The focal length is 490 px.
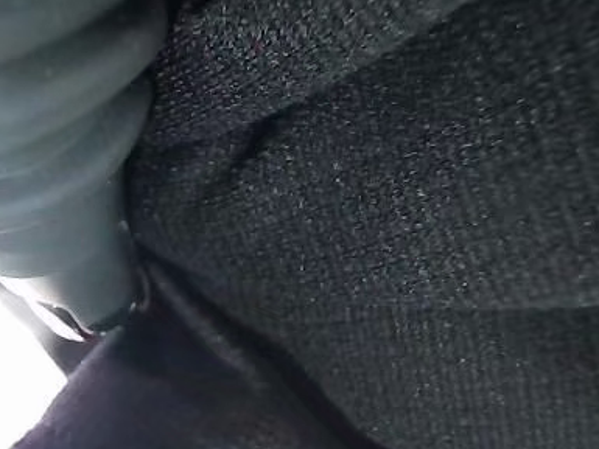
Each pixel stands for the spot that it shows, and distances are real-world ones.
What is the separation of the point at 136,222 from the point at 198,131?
0.064 ft

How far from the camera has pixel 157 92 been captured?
0.215 ft

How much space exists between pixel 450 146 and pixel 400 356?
3.0cm

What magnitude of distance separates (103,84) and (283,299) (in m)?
0.040

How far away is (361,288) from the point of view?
2.71 inches

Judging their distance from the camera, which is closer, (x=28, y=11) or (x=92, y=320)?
(x=28, y=11)

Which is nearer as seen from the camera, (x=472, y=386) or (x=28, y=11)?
(x=28, y=11)

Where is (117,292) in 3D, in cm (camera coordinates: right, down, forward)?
(-3.2, 1.2, 8.1)

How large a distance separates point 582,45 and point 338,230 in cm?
3.4

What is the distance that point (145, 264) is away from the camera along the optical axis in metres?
0.083

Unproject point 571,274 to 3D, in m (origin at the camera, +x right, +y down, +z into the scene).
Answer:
(0.033, 0.006, 0.067)

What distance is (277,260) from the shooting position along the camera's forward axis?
0.070 meters

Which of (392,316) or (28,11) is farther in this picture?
(392,316)

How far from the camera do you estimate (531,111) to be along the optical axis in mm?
67

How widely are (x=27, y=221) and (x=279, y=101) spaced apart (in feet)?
0.124

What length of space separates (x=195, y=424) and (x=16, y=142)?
0.167 ft

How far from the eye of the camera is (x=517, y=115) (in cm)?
6.7

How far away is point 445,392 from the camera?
2.92 inches

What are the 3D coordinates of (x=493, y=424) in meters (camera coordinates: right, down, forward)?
(0.027, 0.029, 0.074)

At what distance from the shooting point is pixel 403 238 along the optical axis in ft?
0.210

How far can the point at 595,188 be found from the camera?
0.066 meters
